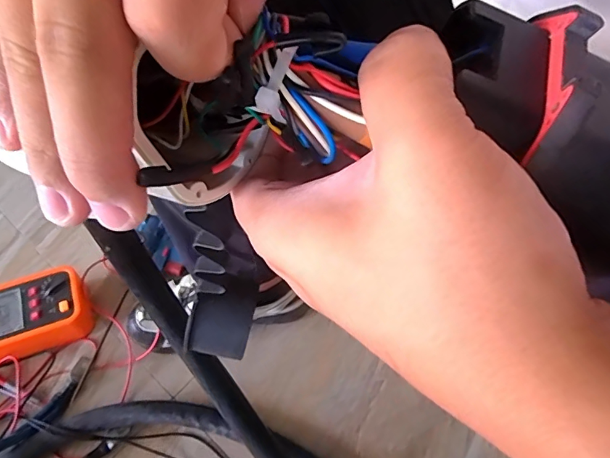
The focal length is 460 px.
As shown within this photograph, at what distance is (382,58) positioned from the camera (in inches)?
4.75

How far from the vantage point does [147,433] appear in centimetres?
62.0

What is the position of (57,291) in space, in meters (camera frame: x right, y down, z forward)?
(-0.373, 0.095, 0.675)

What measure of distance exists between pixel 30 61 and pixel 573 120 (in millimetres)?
136

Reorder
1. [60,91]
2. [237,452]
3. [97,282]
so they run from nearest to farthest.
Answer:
[60,91] → [237,452] → [97,282]

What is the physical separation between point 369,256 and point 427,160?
0.026 m

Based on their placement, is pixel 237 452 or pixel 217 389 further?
pixel 237 452

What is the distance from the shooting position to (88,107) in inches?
4.02

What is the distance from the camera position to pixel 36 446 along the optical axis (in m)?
0.593

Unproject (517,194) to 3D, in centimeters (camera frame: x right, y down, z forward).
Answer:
(4.6, -0.7, 10.3)

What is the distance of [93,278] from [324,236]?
718 mm

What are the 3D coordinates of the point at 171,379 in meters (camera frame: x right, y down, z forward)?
(-0.197, 0.223, 0.670)

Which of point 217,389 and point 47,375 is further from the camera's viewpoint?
point 47,375

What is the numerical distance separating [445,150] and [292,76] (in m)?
0.053

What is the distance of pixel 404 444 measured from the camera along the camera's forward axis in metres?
0.642

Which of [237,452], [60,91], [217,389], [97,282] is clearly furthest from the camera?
[97,282]

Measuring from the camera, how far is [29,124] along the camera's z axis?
0.404 feet

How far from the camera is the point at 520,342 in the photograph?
0.097m

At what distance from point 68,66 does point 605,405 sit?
0.131 m

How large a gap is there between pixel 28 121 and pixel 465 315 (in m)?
0.122

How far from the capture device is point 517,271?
98mm

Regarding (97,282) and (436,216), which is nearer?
(436,216)

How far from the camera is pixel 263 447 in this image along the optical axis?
51.2cm
